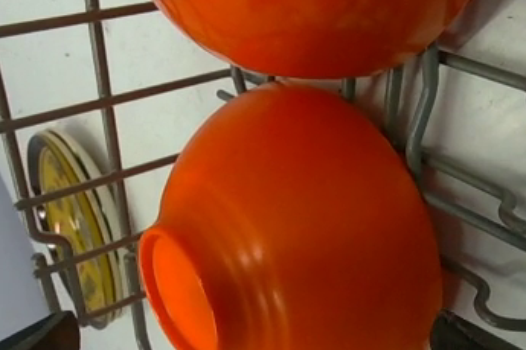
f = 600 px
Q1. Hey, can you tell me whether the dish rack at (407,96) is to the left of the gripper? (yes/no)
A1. No.

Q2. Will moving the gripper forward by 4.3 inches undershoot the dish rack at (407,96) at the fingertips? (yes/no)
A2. No.

